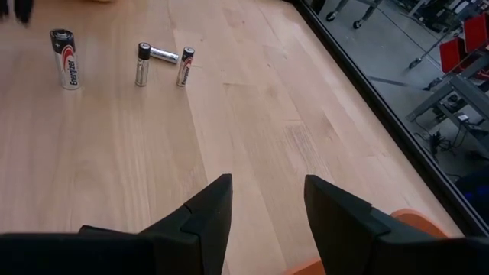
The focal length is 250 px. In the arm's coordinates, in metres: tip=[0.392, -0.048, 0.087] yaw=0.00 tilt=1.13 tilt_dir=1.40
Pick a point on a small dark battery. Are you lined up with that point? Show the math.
Small dark battery: at (143, 48)
Spot straight below the gripper: (219, 245)
Offset right in the picture: about -0.088 m
Offset up in the picture: about 0.131 m
Picture right, in the arm's axes = (cos(yaw), sin(yaw)) = (cos(0.00), sin(0.00)) = (1.000, 0.000)
Picture up, in the arm's axes = (-sin(yaw), cos(yaw)) = (0.000, 1.000)
Move = offset right * picture right + offset up * picture up = -0.088 * (1.000, 0.000) + 0.131 * (0.000, 1.000) = (-0.088, 0.131) m
Target = tip + move = (0.392, -0.048) + (-0.088, 0.131) = (0.304, 0.083) m
Distance to move = sqrt((-0.088)^2 + 0.131^2) = 0.158 m
Lined up (within 0.02 m)? 0.158 >= 0.02, so no
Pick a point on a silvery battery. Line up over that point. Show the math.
Silvery battery: at (162, 54)
Spot straight below the gripper: (219, 245)
Offset right in the picture: about -0.082 m
Offset up in the picture: about 0.183 m
Picture right, in the arm's axes = (cos(yaw), sin(yaw)) = (cos(0.00), sin(0.00)) = (1.000, 0.000)
Picture up, in the arm's axes = (-sin(yaw), cos(yaw)) = (0.000, 1.000)
Move = offset right * picture right + offset up * picture up = -0.082 * (1.000, 0.000) + 0.183 * (0.000, 1.000) = (-0.082, 0.183) m
Target = tip + move = (0.392, -0.048) + (-0.082, 0.183) = (0.310, 0.135) m
Distance to move = sqrt((-0.082)^2 + 0.183^2) = 0.201 m
Lined up before the move (within 0.02 m)? 0.201 >= 0.02, so no
